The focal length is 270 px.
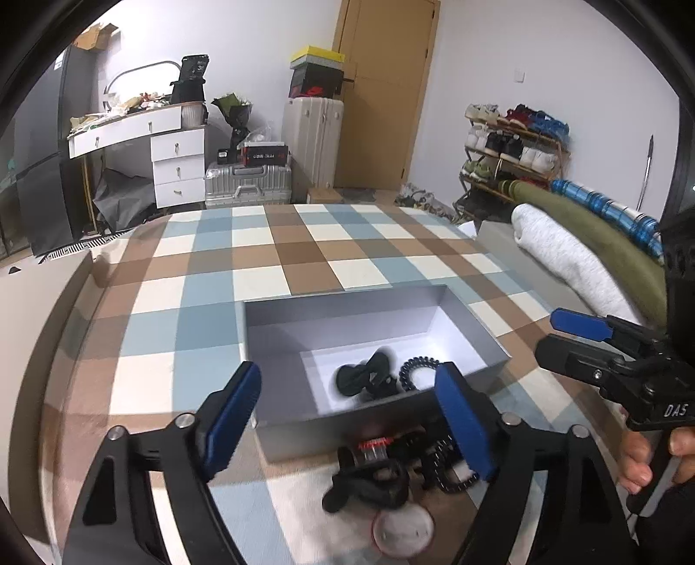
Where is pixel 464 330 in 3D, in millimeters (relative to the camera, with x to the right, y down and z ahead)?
(105, 30, 222)

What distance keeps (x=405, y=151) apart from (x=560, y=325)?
2.47 meters

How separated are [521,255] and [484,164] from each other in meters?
1.39

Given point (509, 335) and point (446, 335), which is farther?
point (509, 335)

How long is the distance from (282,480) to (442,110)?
245.5 cm

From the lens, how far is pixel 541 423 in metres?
0.19

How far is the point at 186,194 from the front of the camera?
132.8 cm

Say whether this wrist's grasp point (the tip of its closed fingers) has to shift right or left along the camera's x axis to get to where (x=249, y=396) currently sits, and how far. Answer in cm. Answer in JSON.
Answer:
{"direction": "left", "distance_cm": 3.7}

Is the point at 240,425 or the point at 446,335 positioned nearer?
the point at 240,425

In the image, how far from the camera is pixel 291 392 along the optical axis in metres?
0.20

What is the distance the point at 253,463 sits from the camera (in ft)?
0.48

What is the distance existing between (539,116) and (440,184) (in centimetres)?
109.7

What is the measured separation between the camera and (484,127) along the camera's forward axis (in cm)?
122.2

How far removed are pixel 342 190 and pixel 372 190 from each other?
306 mm

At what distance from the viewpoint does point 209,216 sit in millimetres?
443

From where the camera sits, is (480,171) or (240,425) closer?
(240,425)

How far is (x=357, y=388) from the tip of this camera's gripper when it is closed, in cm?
8.3

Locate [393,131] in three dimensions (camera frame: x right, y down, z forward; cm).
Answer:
(40.8, -145.0, 200.1)

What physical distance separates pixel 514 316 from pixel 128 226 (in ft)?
6.27

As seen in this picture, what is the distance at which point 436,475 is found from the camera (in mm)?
141

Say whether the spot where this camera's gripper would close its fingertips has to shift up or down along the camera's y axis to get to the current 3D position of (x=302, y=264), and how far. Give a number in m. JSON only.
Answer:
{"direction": "up", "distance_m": 0.078}

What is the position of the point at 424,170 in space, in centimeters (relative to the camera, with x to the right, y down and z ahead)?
(68.2, -112.8, 211.6)

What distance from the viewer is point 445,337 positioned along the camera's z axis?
24.5cm

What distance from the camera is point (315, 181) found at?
1.57m

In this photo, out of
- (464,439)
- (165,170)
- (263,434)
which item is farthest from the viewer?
(165,170)

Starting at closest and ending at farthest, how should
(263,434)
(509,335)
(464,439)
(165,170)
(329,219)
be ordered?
(464,439), (263,434), (509,335), (329,219), (165,170)

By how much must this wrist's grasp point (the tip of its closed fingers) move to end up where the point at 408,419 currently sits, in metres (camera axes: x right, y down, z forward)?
(0.041, 0.046, 0.031)
